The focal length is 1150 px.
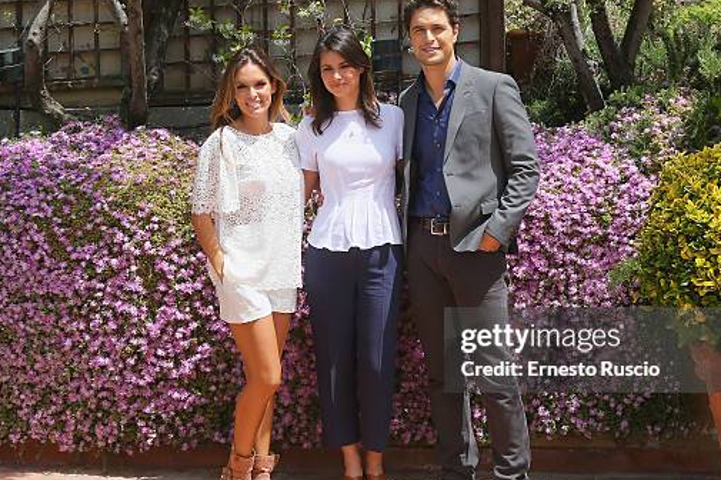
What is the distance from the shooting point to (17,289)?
16.9 feet

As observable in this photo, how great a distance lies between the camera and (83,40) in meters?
7.33

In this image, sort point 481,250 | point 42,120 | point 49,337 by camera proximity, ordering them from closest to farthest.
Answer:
point 481,250
point 49,337
point 42,120

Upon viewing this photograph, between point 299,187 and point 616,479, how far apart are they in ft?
6.13

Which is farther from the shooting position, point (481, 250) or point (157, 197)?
point (157, 197)

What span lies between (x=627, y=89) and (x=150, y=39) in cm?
289

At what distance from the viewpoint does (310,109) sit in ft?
15.2

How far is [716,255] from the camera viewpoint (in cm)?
409

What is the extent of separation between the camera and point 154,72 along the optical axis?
7037mm

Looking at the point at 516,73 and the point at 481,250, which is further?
the point at 516,73

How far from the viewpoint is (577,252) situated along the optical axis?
4.86 m

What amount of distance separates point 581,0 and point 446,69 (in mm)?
2805

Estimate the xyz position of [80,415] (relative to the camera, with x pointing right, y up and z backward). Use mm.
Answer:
(-1238, -774, -5095)

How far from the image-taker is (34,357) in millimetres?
5118

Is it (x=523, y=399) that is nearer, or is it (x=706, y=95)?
(x=523, y=399)

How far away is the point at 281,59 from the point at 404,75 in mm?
761

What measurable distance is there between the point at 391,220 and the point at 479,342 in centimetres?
58

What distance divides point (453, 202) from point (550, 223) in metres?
0.72

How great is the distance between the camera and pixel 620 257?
4.82 meters

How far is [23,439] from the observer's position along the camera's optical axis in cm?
520

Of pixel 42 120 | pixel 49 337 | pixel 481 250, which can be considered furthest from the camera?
pixel 42 120

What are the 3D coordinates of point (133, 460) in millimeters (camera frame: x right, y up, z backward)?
(-1036, -1006, -5251)

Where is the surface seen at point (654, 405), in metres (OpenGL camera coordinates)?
(1.24, -0.70, -4.85)
